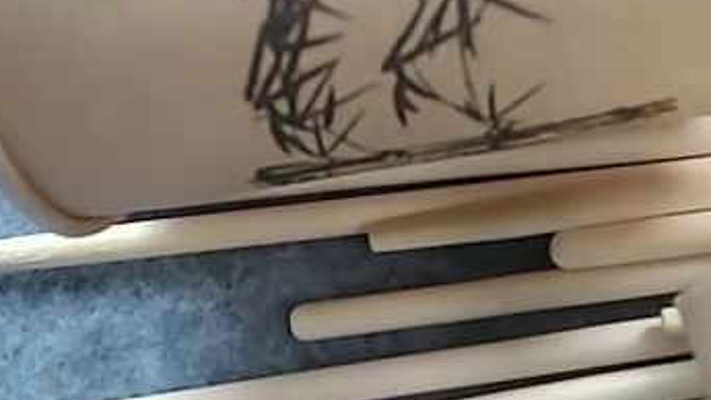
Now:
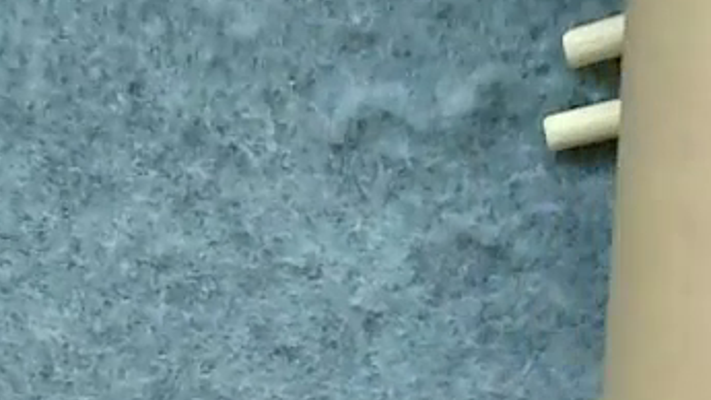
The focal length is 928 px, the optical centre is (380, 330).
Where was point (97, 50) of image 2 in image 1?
out of view
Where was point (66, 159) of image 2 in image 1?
out of view
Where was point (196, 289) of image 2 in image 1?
out of view
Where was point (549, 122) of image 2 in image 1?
out of view
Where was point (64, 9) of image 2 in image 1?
out of view
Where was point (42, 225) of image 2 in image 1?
out of view
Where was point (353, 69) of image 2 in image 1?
out of view
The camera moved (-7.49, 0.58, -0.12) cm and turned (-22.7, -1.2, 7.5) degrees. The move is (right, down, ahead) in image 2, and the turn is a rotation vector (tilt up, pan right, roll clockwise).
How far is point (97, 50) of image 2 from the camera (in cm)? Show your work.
Match in image 1: out of view, so can't triangulate
Depth ~ 16.3 cm
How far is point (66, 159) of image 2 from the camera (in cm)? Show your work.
Match in image 1: out of view, so can't triangulate
Depth ~ 17.1 cm
